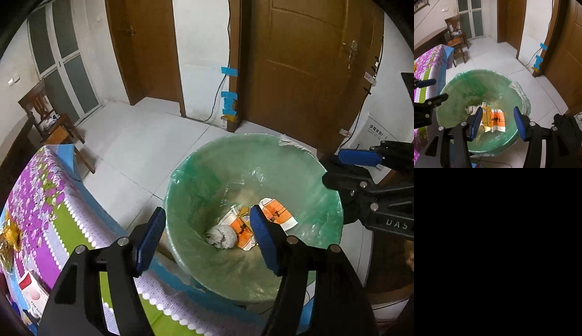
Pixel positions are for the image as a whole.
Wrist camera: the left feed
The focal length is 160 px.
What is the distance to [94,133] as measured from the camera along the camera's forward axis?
148.0 centimetres

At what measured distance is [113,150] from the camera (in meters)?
1.279

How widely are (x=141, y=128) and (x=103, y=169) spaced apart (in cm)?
55.6

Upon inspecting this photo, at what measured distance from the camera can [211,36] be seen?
76.8 cm

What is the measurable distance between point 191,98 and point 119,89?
1.156 meters

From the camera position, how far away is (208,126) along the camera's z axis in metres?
1.402

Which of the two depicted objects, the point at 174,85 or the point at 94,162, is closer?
the point at 94,162

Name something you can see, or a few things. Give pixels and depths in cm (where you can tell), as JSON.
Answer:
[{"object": "grey cloth wad", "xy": [222, 237], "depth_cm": 27.5}, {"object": "floral-clothed table", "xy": [43, 196]}, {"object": "green-lined bin", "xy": [305, 165], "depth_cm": 22.9}]

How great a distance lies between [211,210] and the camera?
318 millimetres

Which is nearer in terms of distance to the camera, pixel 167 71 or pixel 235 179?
pixel 235 179

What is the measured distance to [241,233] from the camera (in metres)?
0.274

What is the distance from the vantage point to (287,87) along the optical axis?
97.7 centimetres

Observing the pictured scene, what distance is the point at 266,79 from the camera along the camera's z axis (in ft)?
3.343

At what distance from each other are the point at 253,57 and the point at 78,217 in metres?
1.297

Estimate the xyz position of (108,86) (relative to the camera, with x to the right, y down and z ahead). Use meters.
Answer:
(-1.420, -1.213, 1.681)

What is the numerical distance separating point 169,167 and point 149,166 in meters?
0.165

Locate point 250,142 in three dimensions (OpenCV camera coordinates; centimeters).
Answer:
(6.9, -4.7, 25.1)

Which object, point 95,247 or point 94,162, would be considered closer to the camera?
point 95,247
